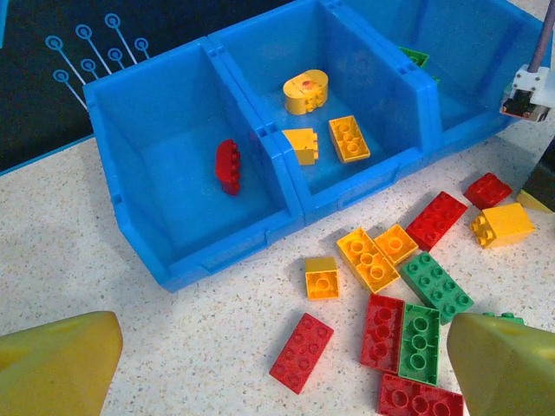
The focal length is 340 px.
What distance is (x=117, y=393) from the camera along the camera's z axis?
1.054 feet

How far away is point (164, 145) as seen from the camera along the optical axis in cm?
46.4

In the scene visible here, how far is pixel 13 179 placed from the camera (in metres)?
0.469

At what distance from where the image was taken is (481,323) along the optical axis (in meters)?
0.080

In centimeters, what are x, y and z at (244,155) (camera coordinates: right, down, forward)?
(-4.3, -6.7, 43.6)

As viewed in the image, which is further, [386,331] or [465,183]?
[465,183]

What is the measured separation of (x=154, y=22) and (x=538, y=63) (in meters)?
0.429

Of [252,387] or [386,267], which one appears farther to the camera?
[386,267]

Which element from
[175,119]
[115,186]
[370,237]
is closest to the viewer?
[115,186]

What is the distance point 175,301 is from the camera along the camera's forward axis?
0.359 m

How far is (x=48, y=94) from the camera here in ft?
1.458

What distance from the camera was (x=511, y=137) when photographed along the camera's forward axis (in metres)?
0.411

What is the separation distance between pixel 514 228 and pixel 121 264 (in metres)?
0.416

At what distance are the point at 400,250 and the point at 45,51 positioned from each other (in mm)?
472

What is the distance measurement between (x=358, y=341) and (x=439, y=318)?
0.250ft

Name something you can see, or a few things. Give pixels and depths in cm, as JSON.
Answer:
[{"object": "blue tray", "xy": [208, 250], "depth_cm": 32.2}]

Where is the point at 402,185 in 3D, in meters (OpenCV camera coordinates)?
(0.148, -0.026, 0.397)

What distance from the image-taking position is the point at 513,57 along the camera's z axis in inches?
14.46
